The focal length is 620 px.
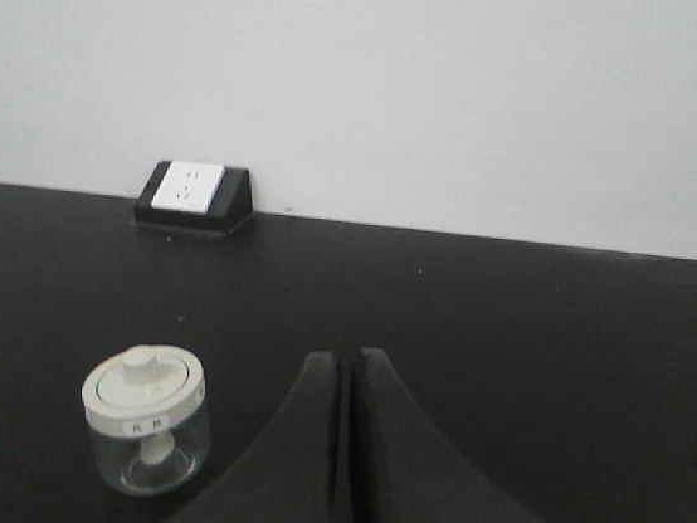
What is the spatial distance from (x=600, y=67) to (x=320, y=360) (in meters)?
0.70

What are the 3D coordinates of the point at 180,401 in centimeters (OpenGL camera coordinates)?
(-11.1, -9.3, -41.2)

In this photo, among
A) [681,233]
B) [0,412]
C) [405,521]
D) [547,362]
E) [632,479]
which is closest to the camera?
[405,521]

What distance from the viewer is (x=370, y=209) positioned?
87.7cm

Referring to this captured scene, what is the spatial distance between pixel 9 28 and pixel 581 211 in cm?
86.2

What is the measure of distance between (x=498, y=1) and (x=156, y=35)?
46.3 centimetres

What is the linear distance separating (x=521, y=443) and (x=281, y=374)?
215 mm

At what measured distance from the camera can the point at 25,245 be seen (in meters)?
0.82

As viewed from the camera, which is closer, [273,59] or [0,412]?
[0,412]

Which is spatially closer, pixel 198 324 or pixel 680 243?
pixel 198 324

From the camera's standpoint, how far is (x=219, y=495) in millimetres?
77

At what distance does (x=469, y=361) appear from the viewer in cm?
58.4

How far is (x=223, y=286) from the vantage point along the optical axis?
71.9 centimetres

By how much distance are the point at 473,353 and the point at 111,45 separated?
2.207ft

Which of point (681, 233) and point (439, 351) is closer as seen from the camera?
point (439, 351)

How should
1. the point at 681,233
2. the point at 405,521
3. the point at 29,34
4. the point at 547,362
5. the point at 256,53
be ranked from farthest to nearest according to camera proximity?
the point at 29,34, the point at 256,53, the point at 681,233, the point at 547,362, the point at 405,521

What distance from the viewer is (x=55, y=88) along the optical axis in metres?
0.94

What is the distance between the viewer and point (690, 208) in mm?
755

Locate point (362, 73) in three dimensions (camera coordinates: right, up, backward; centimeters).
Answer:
(1.8, 24.3, -79.2)

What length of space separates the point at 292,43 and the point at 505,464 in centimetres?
58.0

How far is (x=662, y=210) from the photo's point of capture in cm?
76.4

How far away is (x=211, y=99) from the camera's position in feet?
2.87

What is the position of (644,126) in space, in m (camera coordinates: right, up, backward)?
(0.345, 0.158, -0.726)
